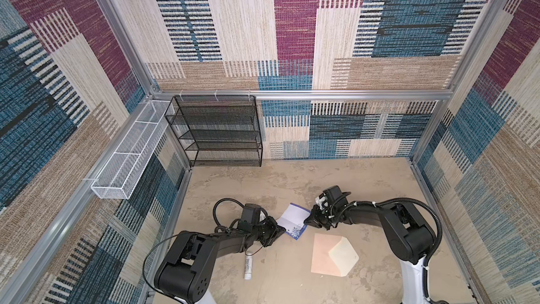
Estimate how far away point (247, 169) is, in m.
1.204
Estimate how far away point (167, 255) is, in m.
0.493
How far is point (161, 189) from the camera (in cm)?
102.5
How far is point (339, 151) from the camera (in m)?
1.232
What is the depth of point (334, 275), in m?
0.863
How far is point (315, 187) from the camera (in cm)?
111.9
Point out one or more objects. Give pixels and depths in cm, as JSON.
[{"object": "black wire shelf rack", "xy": [214, 130], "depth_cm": 111.6}, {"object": "white wire mesh basket", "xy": [144, 134], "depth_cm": 84.9}]
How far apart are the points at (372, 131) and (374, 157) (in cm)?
16.8
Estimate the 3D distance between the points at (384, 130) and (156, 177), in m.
1.048
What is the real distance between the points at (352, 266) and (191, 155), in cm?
92.9
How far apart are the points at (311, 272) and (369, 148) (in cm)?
69.6
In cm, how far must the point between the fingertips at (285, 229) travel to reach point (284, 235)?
2.4
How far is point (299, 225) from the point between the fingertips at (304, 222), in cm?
2.6
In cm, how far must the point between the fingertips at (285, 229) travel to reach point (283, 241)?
4.9
